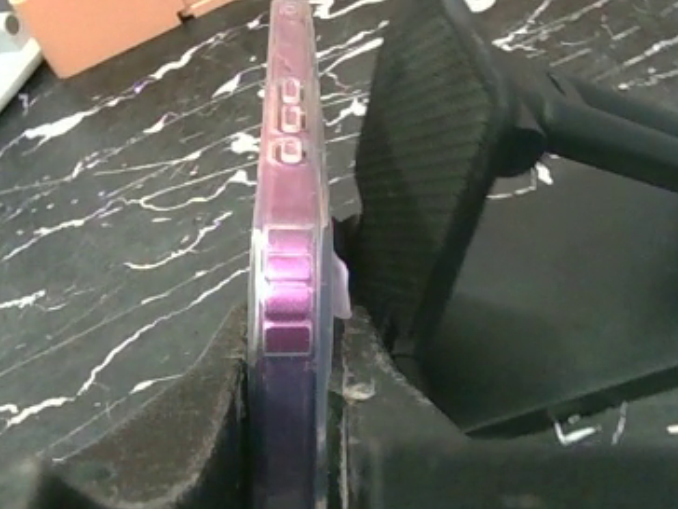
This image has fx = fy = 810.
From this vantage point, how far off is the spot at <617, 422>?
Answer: 19.3 cm.
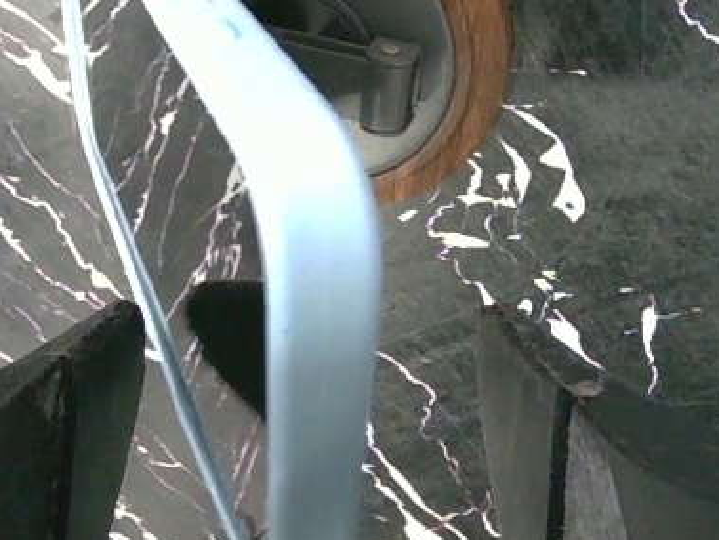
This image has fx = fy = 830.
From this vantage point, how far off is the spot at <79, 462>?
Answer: 11.3 cm.
